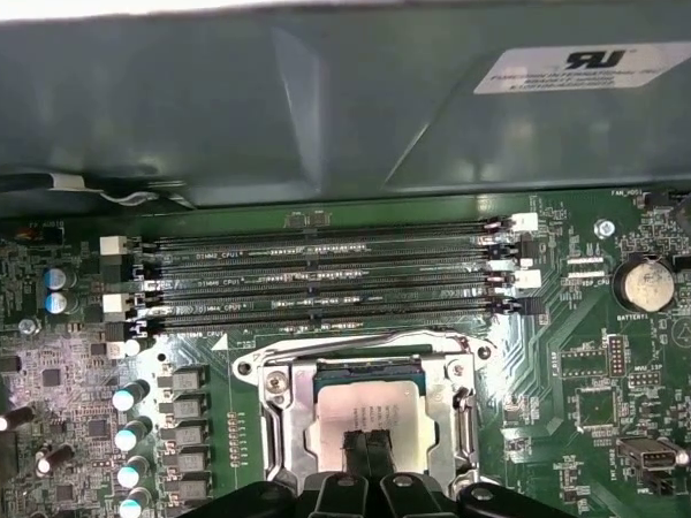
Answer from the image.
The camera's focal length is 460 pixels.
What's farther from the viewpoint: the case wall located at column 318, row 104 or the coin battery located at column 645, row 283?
coin battery

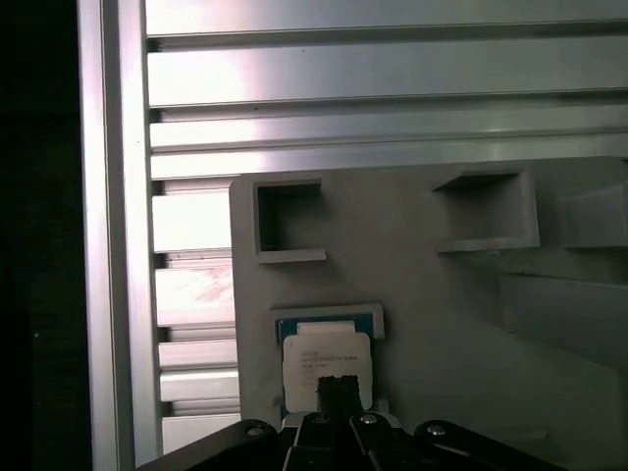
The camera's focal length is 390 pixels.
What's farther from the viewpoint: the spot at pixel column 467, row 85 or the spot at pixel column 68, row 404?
spot at pixel column 68, row 404

